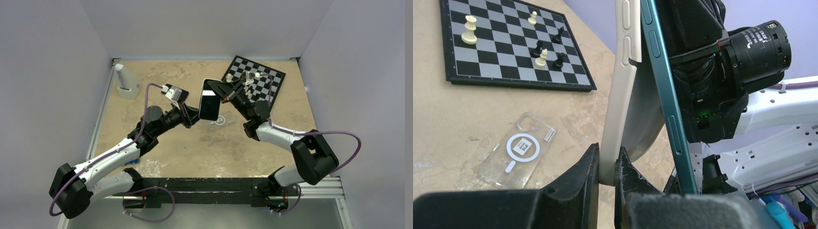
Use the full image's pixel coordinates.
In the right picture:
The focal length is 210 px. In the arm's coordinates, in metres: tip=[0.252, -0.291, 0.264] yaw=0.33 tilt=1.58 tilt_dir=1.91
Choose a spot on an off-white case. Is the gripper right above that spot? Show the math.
Off-white case: at (618, 95)
Where the gripper would land: (607, 149)
Offset right in the picture: about -0.022 m, ignoring height (the point only appears right of the landing spot because of the viewpoint)
Offset up in the picture: about -0.002 m
Picture right, in the arm's axes = (cos(yaw), sin(yaw)) = (cos(0.33), sin(0.33)) = (0.946, 0.324)
Picture up, in the arm's axes = (-sin(yaw), cos(yaw)) = (-0.324, 0.946)
Move = offset right * picture right + offset up * picture up = -0.022 * (0.946, 0.324) + (-0.002) * (-0.324, 0.946) = (-0.020, -0.009) m
New position = tip + move = (0.252, -0.291) + (-0.020, -0.009) = (0.232, -0.300) m
Distance to move = sqrt((-0.020)^2 + (-0.009)^2) = 0.022 m
Lined up (within 0.02 m)? 0.022 >= 0.02, so no
